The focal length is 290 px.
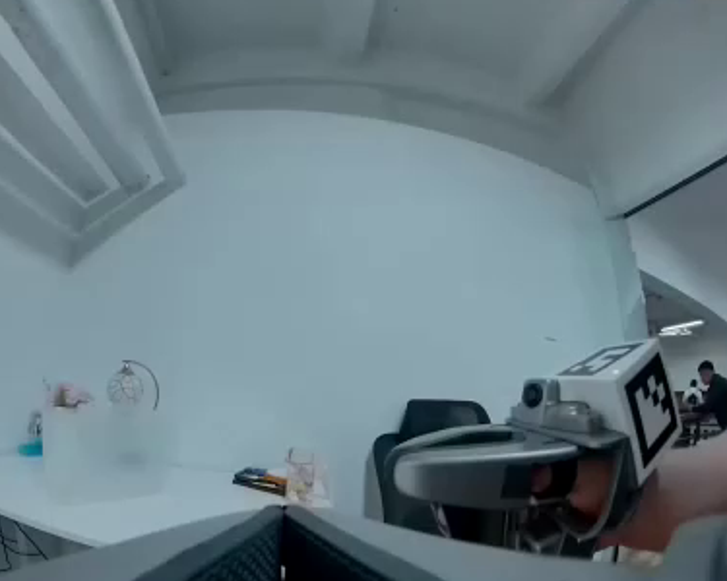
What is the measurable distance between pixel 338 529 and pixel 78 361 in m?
1.386

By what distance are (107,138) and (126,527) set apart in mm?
1332

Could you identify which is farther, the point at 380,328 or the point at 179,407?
the point at 380,328

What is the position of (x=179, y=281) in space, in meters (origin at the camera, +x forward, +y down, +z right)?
(1.048, -0.066, -0.735)

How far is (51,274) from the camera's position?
81.4 centimetres

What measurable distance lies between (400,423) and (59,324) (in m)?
1.549

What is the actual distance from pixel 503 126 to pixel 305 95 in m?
1.254

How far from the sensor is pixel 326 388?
1.065m

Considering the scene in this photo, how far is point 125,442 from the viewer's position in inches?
25.38

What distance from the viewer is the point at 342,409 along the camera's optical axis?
105.5 cm

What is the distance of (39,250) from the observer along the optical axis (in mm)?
747

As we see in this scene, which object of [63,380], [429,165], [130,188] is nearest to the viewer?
[63,380]

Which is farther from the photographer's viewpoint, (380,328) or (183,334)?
(380,328)

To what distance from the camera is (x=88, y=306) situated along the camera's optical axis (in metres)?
0.905

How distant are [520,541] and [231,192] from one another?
1428 mm

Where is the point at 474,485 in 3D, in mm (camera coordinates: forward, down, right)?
(134, 96, 64)

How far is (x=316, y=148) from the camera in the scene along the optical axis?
1432mm

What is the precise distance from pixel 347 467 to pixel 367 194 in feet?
3.887

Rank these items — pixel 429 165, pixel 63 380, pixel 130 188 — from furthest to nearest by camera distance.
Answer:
pixel 429 165 → pixel 130 188 → pixel 63 380

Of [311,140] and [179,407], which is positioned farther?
[311,140]

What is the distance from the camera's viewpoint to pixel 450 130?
1.727 metres

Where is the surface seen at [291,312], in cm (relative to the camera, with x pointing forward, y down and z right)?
(112.5, 8.2, -27.6)

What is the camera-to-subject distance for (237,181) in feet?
4.158
